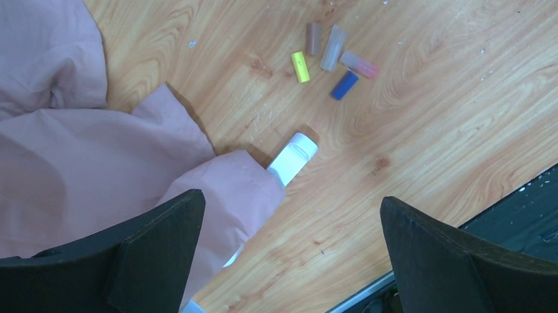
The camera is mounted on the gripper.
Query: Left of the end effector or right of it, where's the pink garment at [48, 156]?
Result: Looks like left.
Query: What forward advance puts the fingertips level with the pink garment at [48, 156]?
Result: Close to 0.134 m.
